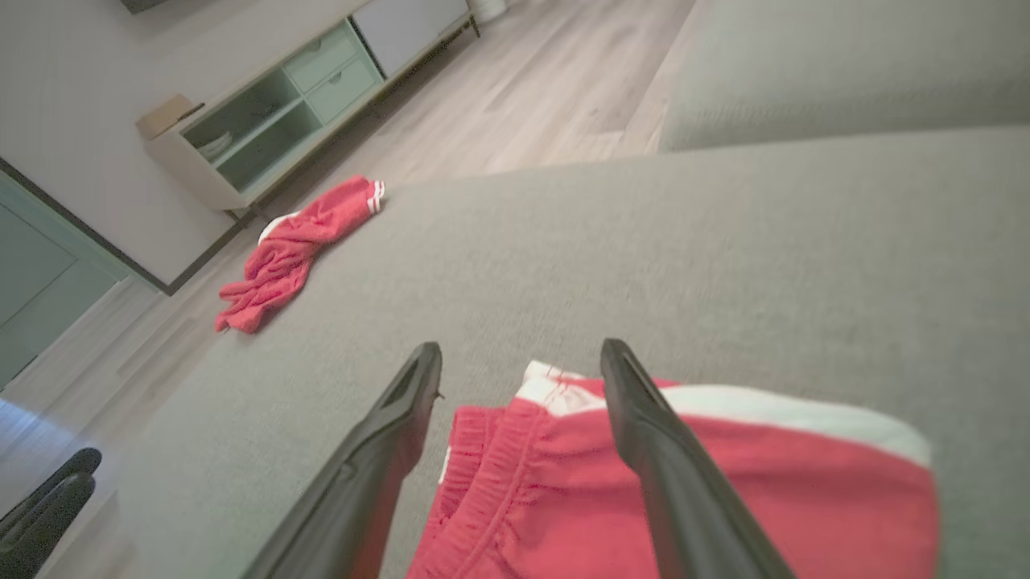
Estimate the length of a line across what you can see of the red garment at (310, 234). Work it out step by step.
Real size ≈ 27.0 cm
Opposite edges: (215, 330), (366, 179)
Size in the image = sqrt((366 - 215)^2 + (330 - 179)^2) = 214 px
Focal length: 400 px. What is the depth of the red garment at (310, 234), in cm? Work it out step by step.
Depth = focal length * real size / size in the image = 400 * 27.0 / 214 = 50.5 cm
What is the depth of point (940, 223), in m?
0.189
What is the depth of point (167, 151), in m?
1.540
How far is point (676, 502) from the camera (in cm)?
6.5
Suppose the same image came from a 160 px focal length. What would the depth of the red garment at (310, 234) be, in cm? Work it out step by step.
Depth = focal length * real size / size in the image = 160 * 27.0 / 214 = 20.2 cm
